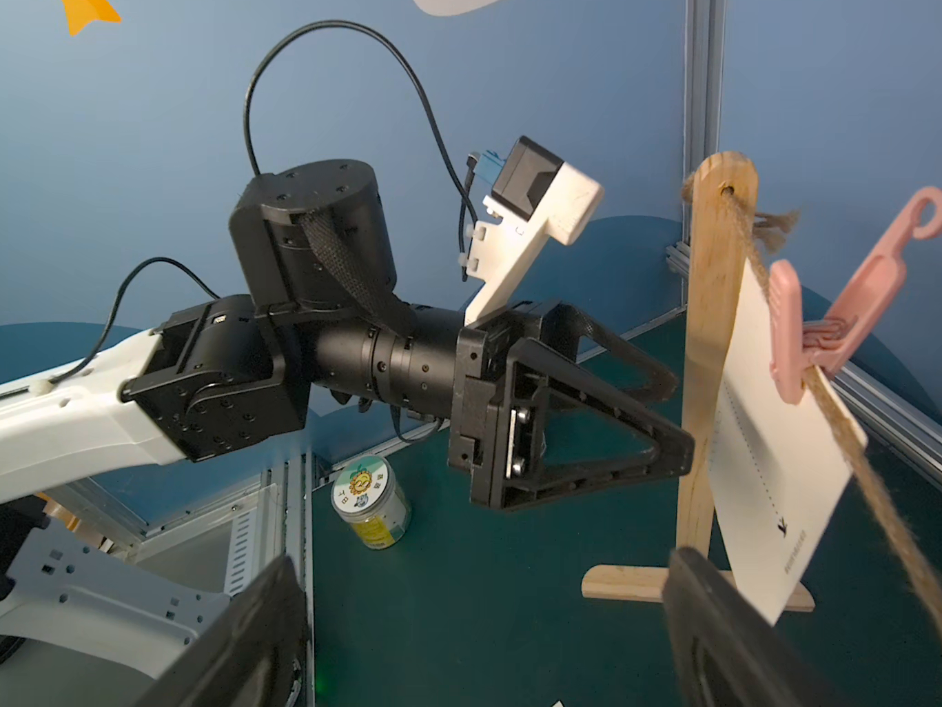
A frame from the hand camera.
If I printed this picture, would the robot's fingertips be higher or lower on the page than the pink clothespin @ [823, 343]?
Lower
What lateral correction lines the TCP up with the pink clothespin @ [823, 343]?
12.0 centimetres to the right
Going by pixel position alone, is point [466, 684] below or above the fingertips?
Below
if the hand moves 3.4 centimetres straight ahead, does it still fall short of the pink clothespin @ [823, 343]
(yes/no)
Yes
